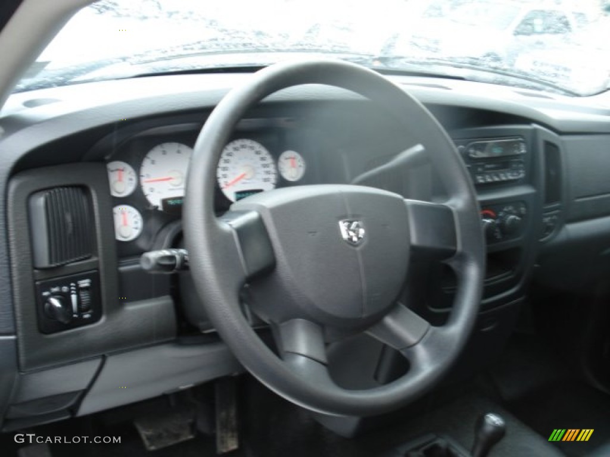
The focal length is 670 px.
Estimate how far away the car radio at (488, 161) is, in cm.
182.0
